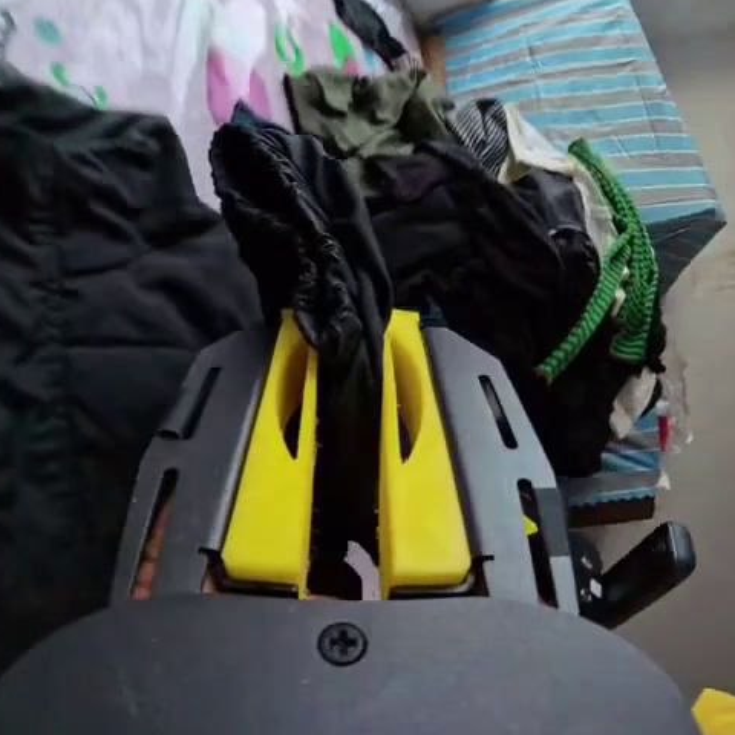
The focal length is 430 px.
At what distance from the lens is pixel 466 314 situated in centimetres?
70.9

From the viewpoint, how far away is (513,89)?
1612 mm

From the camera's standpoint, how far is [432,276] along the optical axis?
69.4 centimetres

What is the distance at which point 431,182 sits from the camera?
679 mm

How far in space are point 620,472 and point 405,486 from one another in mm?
1867

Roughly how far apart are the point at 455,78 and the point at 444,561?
2214mm

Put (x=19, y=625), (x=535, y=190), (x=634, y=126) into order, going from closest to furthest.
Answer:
1. (x=19, y=625)
2. (x=535, y=190)
3. (x=634, y=126)

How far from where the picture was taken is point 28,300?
216mm

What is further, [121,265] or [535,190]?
[535,190]

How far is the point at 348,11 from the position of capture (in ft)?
2.93

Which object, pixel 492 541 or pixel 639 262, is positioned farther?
pixel 639 262

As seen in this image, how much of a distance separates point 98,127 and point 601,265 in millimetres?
831

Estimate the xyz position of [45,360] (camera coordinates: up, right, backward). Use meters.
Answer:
(-0.001, -0.205, -0.227)

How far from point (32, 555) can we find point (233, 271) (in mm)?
272

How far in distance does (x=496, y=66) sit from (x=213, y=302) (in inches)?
79.07

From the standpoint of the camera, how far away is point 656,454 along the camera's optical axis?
60.62 inches

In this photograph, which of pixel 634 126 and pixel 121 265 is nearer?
pixel 121 265

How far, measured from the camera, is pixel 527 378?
75.6 cm

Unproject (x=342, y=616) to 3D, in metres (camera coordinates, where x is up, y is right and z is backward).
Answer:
(-0.034, -0.003, -0.054)

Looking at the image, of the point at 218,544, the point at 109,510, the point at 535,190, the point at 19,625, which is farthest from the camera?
the point at 535,190

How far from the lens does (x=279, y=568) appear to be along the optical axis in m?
0.06

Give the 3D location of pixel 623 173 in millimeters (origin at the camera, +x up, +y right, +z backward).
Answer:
(730, 1038, -1436)

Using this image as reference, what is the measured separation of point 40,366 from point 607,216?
1051mm
